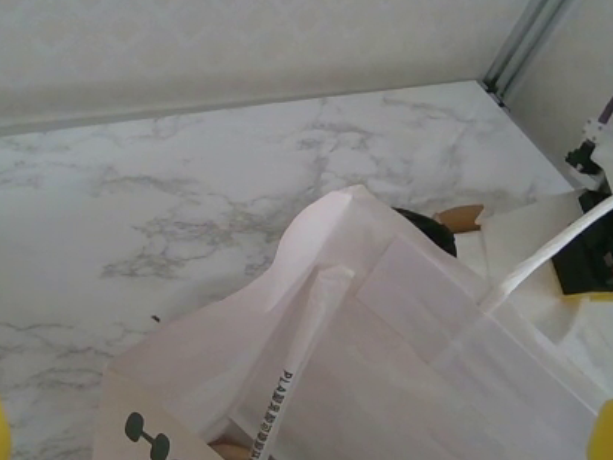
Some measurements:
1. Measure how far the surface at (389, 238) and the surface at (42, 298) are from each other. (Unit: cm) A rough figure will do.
About 32 centimetres apart.
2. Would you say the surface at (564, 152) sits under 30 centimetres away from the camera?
no
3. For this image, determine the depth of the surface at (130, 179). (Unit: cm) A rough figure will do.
Roughly 52 centimetres.
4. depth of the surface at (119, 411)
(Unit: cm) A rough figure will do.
Roughly 15 centimetres from the viewpoint.
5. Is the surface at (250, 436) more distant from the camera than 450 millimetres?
no
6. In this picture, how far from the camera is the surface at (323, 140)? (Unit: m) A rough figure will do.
The surface at (323, 140) sits about 0.64 metres away.
